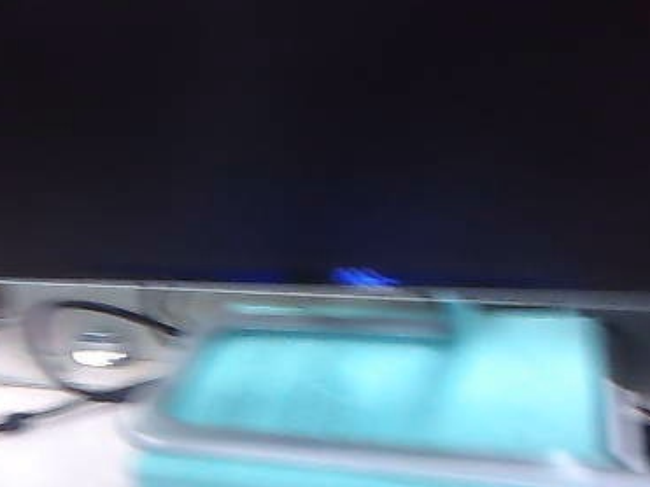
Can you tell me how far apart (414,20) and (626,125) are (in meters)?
0.105

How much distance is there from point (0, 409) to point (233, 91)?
16.31 inches

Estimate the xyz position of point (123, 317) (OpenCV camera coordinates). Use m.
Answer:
(-0.170, 0.063, 0.669)

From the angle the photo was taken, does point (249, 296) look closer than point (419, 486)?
No

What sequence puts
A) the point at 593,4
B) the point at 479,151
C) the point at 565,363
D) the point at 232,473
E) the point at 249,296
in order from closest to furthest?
the point at 593,4, the point at 479,151, the point at 232,473, the point at 565,363, the point at 249,296

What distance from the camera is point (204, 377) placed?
0.505 metres

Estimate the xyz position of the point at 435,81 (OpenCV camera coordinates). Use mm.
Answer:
(50, -74, 365)

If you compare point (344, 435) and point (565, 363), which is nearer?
point (344, 435)

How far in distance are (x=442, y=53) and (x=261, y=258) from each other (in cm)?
14.4

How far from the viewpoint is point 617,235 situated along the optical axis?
1.253ft

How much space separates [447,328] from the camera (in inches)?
20.76

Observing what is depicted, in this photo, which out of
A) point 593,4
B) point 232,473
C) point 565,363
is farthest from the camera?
point 565,363

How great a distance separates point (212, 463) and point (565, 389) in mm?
207

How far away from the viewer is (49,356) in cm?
72.3

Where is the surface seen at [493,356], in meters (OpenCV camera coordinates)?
(0.105, 0.071, 0.500)

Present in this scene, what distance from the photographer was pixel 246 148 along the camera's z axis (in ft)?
1.310

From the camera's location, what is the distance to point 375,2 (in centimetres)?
35.5

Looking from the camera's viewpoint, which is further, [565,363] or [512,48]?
[565,363]

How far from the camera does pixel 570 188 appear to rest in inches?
14.80

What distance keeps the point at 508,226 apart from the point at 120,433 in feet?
1.231

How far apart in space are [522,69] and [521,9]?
0.026 meters

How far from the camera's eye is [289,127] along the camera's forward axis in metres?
0.390

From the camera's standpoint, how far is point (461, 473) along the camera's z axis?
0.403m
